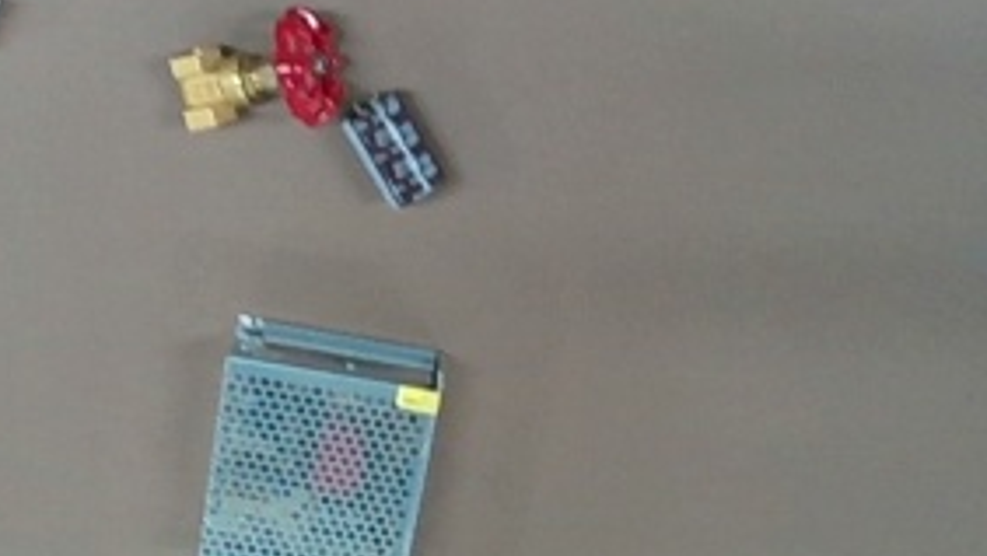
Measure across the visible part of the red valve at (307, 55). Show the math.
True size ≈ 5.1 cm
Edges: (301, 7), (318, 125)
Apparent size = √((318 - 301)² + (125 - 7)²) = 119 px
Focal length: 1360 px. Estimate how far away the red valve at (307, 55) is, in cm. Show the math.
Depth = focal length · true size / apparent size = 1360 · 5.1 / 119 = 58.3 cm
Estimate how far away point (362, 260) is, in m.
0.64
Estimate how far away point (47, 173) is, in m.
0.64
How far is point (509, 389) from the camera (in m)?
0.65
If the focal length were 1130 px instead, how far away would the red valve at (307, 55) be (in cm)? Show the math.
Depth = focal length · true size / apparent size = 1130 · 5.1 / 119 = 48.4 cm
